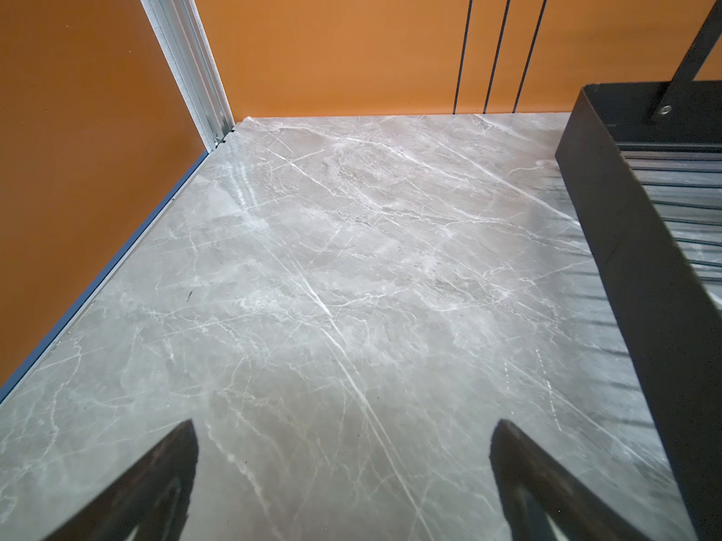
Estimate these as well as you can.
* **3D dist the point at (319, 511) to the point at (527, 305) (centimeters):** 16.2
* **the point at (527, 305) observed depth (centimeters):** 20.1
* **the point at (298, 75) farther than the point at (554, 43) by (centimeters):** 5.6
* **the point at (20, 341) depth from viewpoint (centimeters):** 21.7
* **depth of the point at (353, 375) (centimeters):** 17.8
